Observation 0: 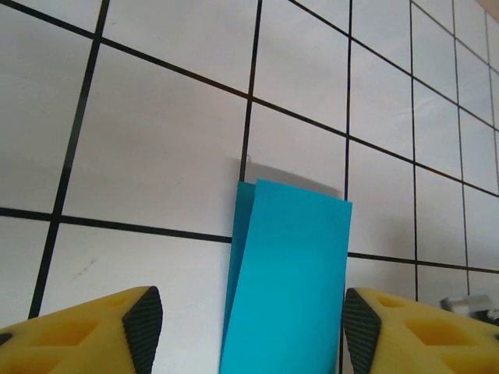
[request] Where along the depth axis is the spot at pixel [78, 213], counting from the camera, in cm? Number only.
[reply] 15.3
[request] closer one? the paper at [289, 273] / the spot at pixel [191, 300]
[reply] spot at pixel [191, 300]
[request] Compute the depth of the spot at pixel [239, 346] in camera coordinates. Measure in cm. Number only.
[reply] 18.6
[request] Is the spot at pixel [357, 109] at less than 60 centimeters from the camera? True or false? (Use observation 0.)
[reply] True.
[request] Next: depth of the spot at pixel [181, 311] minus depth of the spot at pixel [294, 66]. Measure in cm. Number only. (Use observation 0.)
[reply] -7.2
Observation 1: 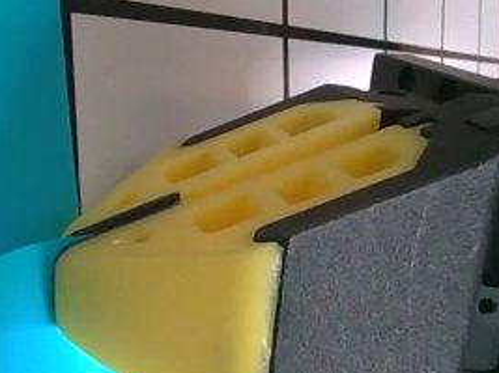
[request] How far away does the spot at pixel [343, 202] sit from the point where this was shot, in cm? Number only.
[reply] 10.6
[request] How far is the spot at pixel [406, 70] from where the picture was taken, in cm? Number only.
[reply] 16.9
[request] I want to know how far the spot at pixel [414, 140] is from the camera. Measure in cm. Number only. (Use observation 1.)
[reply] 12.1
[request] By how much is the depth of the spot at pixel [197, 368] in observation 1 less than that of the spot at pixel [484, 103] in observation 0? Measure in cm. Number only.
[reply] 32.0
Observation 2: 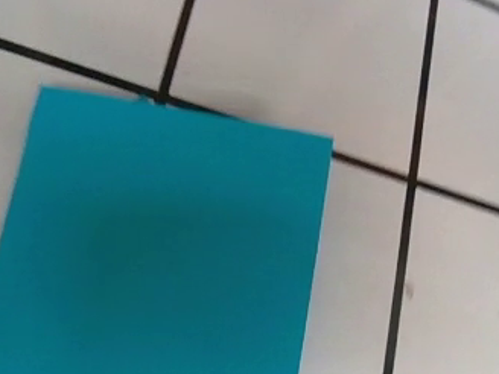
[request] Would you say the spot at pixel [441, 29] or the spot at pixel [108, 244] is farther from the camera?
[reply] spot at pixel [441, 29]
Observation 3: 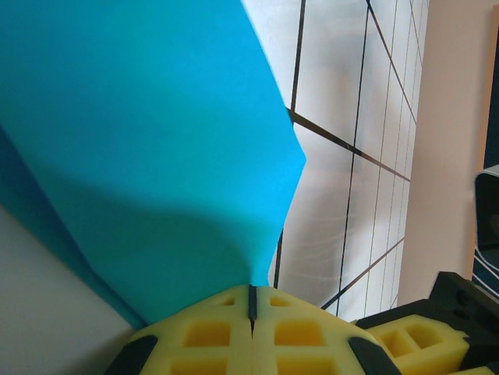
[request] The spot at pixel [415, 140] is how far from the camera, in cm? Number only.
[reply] 59.0
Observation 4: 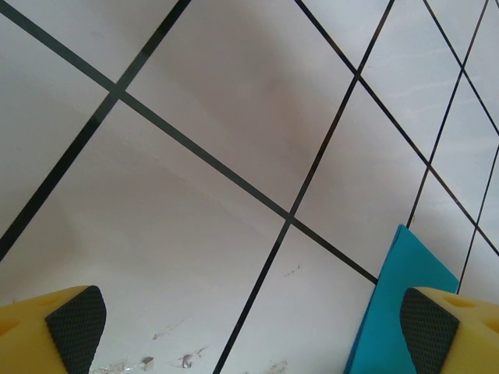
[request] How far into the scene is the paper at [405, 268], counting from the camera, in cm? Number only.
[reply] 21.9
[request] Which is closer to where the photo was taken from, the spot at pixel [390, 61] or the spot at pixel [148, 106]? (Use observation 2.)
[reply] spot at pixel [148, 106]
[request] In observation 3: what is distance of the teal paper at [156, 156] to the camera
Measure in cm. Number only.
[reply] 6.5
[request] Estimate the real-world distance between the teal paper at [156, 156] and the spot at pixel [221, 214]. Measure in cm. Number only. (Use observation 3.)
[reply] 2.6
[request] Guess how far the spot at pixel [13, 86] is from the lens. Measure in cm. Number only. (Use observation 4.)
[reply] 9.8
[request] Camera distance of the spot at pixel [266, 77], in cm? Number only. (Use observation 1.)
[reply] 21.9
